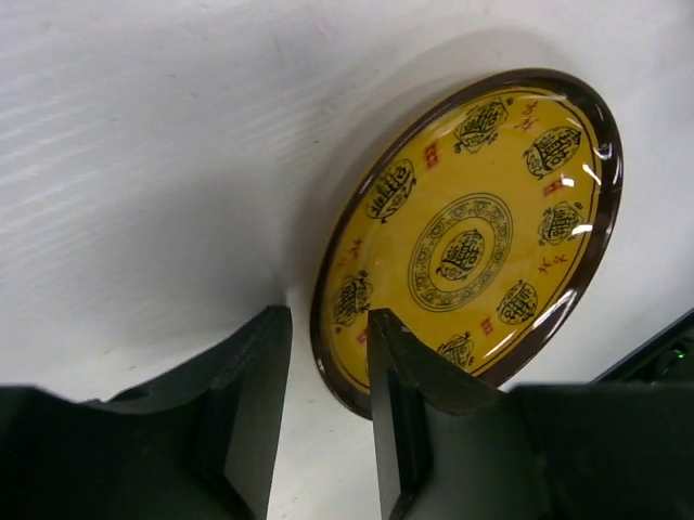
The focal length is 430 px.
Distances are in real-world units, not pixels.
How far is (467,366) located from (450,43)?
0.469 feet

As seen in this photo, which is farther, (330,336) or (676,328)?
(676,328)

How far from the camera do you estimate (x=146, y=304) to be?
123 millimetres

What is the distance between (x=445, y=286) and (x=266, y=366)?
95mm

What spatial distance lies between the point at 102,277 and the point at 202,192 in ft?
0.116

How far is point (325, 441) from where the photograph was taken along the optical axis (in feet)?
0.638

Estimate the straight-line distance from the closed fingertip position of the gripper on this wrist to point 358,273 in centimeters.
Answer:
1.8

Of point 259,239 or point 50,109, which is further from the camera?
point 259,239

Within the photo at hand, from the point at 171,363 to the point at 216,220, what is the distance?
5.1 cm

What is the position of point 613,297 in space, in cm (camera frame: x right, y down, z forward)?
(17.1, 1.9, 26.5)

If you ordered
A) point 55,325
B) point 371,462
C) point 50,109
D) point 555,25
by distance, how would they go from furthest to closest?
point 371,462, point 555,25, point 55,325, point 50,109

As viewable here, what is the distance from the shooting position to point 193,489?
0.062m

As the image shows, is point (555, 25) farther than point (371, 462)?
No

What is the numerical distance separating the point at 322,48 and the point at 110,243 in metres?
0.076

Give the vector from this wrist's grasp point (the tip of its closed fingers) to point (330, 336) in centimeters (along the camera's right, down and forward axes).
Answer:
(0.1, 0.8, 0.4)

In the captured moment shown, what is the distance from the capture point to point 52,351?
4.57 inches

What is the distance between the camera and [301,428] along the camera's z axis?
18.2 cm

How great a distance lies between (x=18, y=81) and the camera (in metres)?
0.087

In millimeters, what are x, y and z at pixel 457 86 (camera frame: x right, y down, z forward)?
(37, -59, 137)

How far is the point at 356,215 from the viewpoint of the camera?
133 mm

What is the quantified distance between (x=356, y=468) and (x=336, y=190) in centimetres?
15.3

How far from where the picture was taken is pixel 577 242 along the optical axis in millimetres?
198

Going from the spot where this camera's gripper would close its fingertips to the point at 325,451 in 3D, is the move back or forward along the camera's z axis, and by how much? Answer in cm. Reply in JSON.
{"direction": "forward", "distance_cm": 4.8}

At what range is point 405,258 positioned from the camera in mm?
159

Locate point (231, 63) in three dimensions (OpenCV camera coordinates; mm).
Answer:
(-27, -50, 104)

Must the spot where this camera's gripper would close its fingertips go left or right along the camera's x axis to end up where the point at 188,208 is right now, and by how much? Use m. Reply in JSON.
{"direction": "left", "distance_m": 0.037}

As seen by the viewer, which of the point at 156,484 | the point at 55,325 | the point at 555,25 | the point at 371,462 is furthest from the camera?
the point at 371,462
